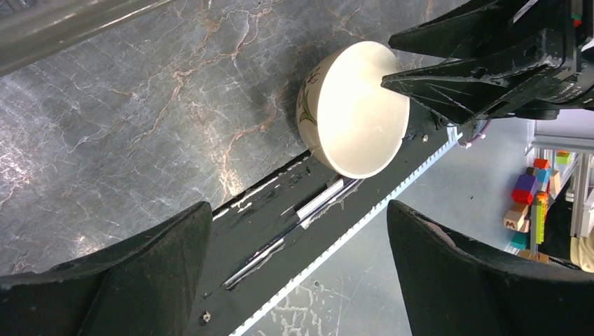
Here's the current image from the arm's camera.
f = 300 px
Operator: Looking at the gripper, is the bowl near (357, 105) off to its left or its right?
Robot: right
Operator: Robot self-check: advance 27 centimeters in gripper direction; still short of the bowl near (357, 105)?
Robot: No.
